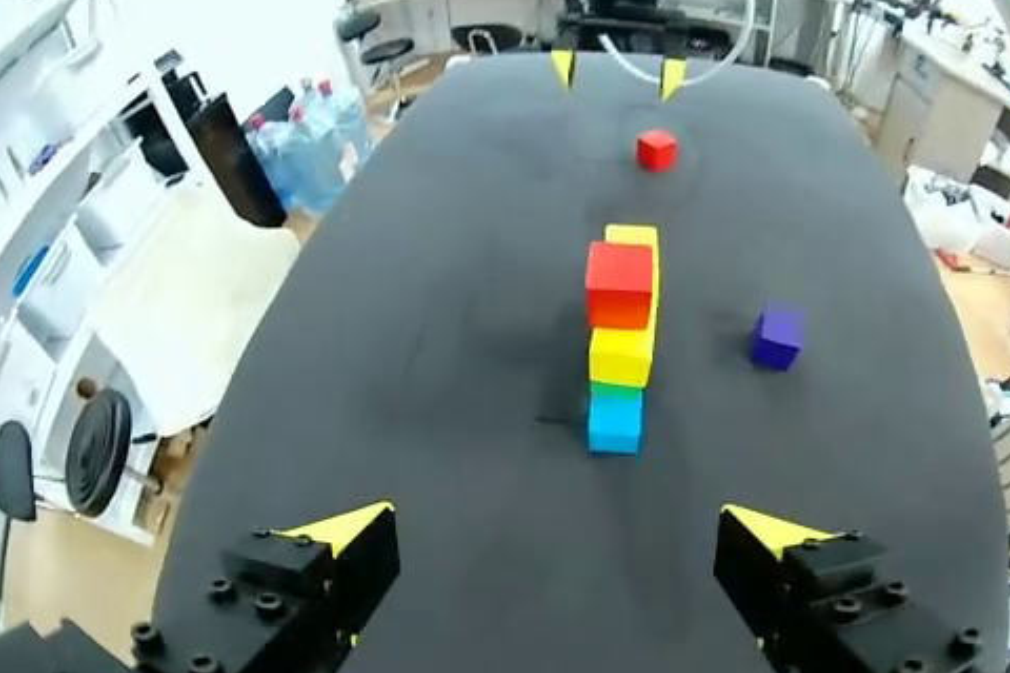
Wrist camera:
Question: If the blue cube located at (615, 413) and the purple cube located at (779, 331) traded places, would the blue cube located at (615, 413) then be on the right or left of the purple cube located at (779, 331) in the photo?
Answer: Right.

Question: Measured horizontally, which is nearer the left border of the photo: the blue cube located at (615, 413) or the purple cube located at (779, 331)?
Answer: The blue cube.

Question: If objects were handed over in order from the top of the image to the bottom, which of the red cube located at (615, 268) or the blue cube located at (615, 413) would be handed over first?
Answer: The red cube.

